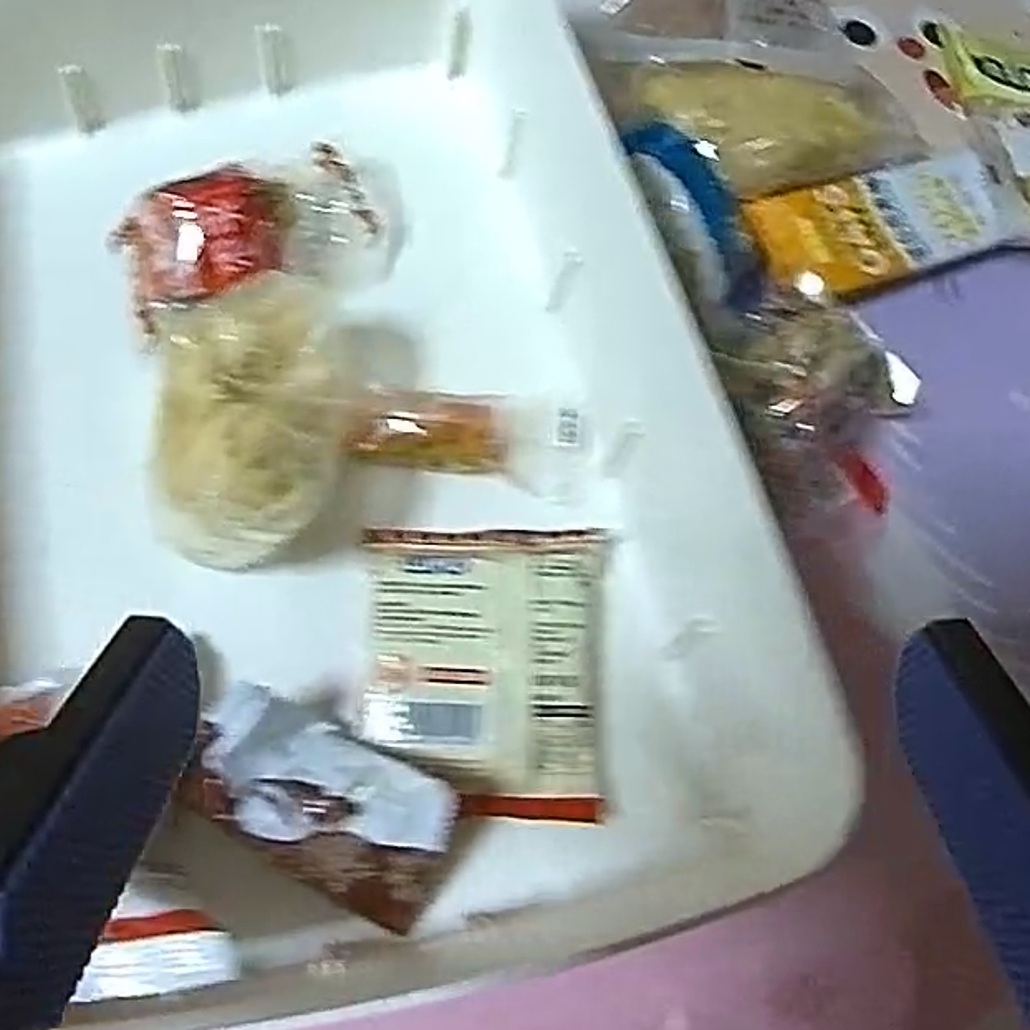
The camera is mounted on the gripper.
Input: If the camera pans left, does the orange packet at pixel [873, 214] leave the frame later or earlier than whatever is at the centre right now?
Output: earlier
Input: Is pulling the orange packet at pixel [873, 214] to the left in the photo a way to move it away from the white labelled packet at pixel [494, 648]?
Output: no
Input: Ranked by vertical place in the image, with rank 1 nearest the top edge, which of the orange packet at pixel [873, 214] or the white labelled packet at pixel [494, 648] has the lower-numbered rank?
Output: the orange packet
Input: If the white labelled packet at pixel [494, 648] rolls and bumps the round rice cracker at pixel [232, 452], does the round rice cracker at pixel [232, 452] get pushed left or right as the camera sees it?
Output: left
